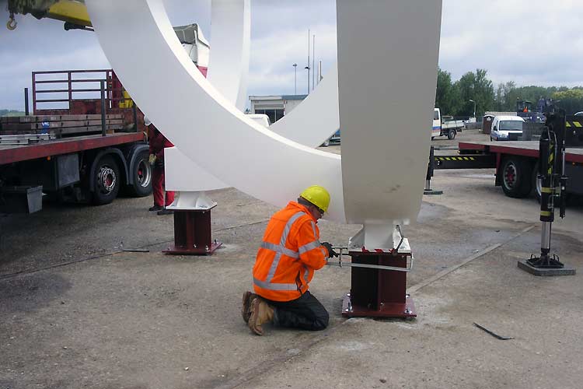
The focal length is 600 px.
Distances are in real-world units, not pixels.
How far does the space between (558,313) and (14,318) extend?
4.85 m

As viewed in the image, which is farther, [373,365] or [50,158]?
[50,158]

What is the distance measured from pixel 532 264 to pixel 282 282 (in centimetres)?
350

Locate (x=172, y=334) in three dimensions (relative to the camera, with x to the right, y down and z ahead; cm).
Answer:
(-97, 114, 485)

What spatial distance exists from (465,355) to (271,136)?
2.28 meters

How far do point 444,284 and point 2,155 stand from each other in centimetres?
516

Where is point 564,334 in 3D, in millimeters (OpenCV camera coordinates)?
(2234, 1147, 4875)

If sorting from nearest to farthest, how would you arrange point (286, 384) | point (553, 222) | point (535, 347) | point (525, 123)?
point (286, 384) → point (535, 347) → point (553, 222) → point (525, 123)

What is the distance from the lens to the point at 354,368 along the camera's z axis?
13.7ft

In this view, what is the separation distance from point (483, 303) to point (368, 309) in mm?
1218

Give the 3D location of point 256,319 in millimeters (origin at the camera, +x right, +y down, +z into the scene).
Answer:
(-286, 1010, 4824)

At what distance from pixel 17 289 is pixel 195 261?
2.01 m

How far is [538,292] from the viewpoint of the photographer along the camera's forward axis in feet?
20.0

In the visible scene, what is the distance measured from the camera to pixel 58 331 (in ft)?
16.0

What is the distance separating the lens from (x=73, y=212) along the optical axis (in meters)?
10.8

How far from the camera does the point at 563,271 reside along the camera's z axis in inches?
265

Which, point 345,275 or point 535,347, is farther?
point 345,275

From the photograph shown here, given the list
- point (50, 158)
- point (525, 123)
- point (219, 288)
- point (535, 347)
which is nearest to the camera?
point (535, 347)

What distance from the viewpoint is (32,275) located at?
6.58 m

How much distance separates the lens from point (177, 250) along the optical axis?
7516mm

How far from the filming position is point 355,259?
5.21m

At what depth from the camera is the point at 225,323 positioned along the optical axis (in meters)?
5.15
